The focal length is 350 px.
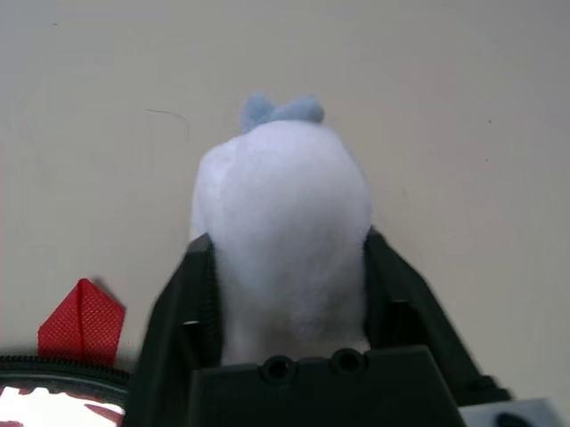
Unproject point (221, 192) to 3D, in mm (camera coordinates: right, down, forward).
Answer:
(-20, -7, 120)

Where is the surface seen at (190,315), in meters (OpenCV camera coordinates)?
(-0.023, 0.026, 0.089)

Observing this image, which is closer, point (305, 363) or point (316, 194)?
point (305, 363)

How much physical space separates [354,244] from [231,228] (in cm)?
4.1

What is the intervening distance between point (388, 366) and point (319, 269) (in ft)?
0.170

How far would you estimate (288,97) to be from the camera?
0.559 ft

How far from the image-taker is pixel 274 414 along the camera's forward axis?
0.058 m

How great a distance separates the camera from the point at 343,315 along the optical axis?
0.382 ft

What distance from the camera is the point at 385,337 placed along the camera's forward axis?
0.101 metres

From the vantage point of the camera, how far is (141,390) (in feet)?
0.231

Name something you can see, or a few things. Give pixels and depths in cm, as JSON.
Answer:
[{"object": "white fluffy puff", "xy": [285, 222], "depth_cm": 11.2}]

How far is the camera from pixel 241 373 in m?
0.065

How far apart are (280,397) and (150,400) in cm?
2.7

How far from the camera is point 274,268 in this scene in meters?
0.114

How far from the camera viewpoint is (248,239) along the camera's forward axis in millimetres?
114

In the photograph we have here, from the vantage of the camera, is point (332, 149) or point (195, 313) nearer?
point (195, 313)

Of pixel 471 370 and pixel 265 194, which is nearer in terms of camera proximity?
pixel 471 370
